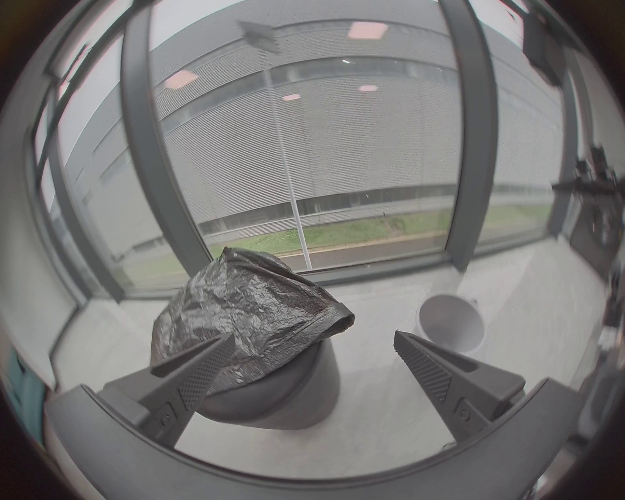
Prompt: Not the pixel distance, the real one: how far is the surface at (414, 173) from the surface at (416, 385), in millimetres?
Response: 835 millimetres or so.

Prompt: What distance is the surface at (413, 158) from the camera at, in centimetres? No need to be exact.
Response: Roughly 60 centimetres.

